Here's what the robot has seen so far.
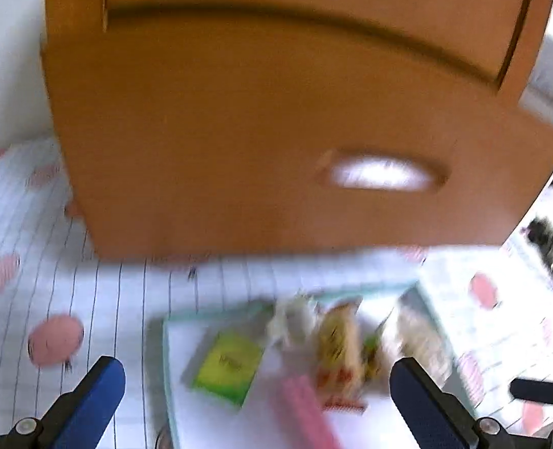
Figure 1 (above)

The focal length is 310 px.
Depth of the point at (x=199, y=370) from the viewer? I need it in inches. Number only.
10.3
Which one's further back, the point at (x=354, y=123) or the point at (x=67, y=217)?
point at (x=67, y=217)
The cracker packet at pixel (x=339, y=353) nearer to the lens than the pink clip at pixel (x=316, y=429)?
No
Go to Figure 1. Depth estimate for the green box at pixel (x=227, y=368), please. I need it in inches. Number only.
9.7
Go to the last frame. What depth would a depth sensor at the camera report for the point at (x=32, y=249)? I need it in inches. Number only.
12.7
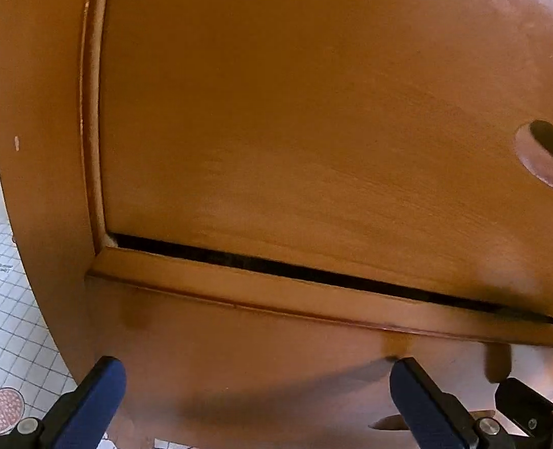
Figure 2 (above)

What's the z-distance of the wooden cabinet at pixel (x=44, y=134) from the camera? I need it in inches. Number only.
3.6
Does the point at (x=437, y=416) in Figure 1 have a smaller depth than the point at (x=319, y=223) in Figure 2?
Yes
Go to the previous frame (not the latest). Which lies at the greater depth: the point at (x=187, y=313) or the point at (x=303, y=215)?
point at (x=187, y=313)
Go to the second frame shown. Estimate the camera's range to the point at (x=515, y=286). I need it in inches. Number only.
5.0
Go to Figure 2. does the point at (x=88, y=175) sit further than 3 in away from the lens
Yes
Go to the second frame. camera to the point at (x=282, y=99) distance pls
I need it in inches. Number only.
3.8
